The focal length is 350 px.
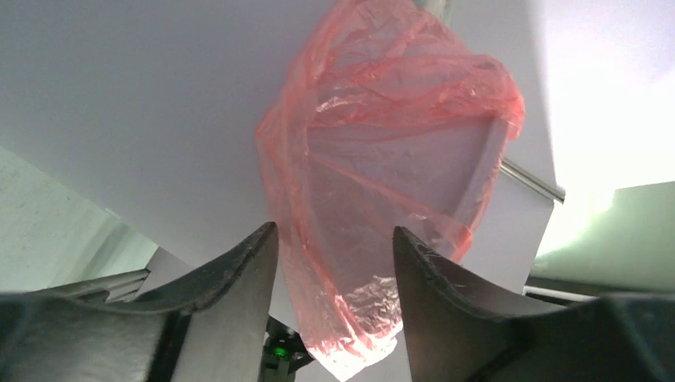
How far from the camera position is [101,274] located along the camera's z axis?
55.3cm

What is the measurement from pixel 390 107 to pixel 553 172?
85.7 centimetres

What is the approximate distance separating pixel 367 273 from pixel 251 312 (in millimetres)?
63

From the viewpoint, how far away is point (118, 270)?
2.013ft

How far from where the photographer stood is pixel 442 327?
0.258 ft

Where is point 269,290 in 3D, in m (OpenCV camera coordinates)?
(-0.025, 0.036, 0.125)

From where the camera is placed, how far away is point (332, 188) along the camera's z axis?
15.3cm

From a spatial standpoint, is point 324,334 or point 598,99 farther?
point 598,99

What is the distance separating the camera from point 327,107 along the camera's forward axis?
0.505 ft

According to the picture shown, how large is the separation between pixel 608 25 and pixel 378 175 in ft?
1.921

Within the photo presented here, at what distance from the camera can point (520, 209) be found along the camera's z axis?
32.64 inches

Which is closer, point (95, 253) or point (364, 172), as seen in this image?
point (364, 172)

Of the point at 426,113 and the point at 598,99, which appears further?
the point at 598,99

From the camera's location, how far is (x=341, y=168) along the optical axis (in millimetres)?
153

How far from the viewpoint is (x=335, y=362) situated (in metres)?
0.161

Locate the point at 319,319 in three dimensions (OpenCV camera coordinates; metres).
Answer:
(-0.009, 0.059, 0.158)

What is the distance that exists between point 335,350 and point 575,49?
64.4cm

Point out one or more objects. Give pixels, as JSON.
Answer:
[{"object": "bin wall", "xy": [158, 95]}]
